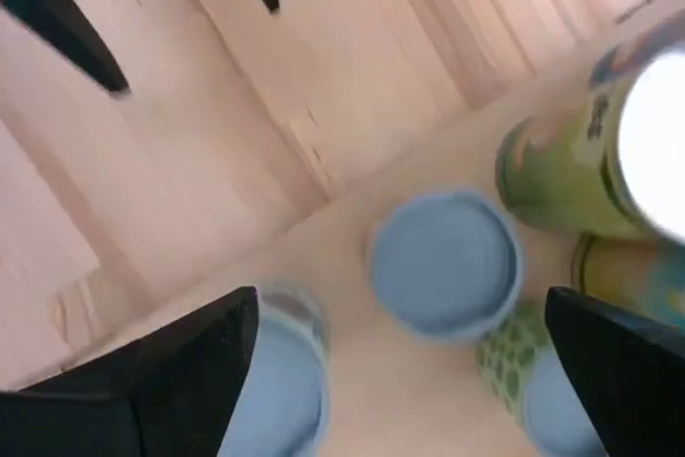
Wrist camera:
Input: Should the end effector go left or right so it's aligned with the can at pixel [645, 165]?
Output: right
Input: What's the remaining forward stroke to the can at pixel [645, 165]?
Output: The can at pixel [645, 165]: 3.5 cm.
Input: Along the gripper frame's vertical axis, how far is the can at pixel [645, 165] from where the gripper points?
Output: Move the gripper 2.9 cm up.
